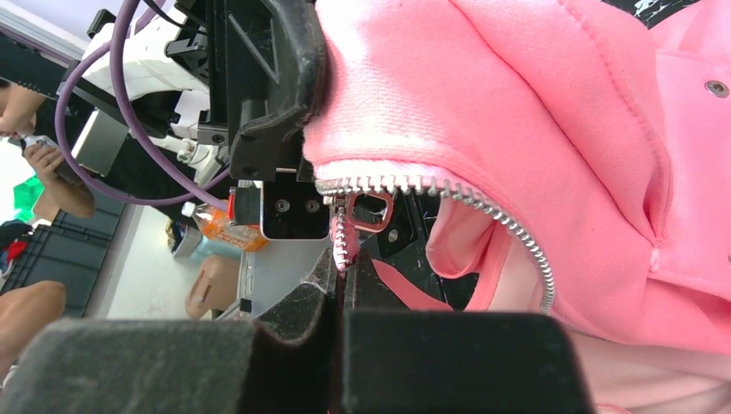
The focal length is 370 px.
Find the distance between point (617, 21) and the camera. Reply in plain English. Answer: 4.6 inches or so.
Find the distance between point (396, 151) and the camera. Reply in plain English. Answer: 3.0 inches or so.
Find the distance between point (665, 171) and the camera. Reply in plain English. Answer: 5.4 inches or so.
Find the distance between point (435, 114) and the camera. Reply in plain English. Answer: 3.3 inches or so.
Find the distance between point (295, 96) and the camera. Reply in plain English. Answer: 3.3 inches or so.
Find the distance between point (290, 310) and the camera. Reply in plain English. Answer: 3.3 inches or so.
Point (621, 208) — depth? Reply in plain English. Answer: Maybe 6.0 inches.
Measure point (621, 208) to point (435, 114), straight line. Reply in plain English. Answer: Looks like 4.5 inches.
